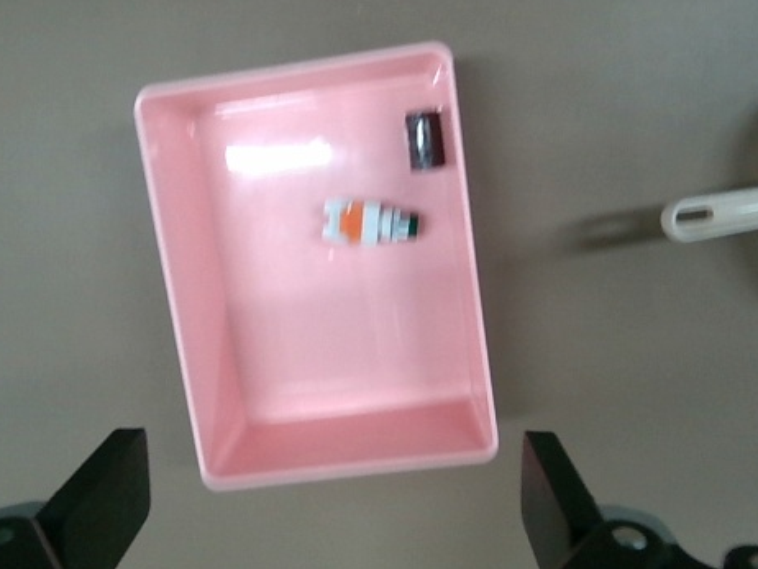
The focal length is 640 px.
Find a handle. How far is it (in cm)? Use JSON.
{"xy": [704, 217], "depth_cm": 56.8}
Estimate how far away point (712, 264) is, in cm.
57.2
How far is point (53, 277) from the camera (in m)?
0.599
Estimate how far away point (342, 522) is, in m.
0.609
